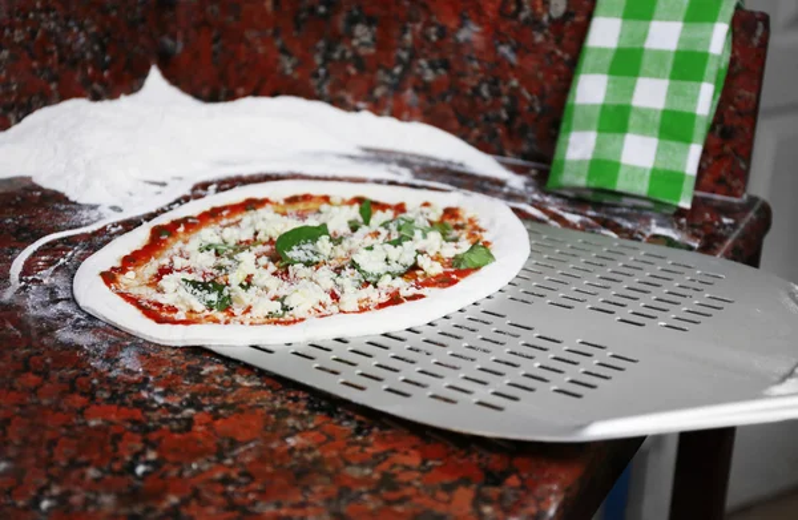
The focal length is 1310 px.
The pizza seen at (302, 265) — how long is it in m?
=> Roughly 0.30 m.
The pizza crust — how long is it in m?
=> Roughly 0.29 m.
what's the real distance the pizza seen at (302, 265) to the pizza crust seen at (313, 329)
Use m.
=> Roughly 0.10 m.
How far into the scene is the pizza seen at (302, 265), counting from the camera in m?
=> Roughly 0.87 m.
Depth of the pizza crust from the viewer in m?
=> Roughly 0.78 m.
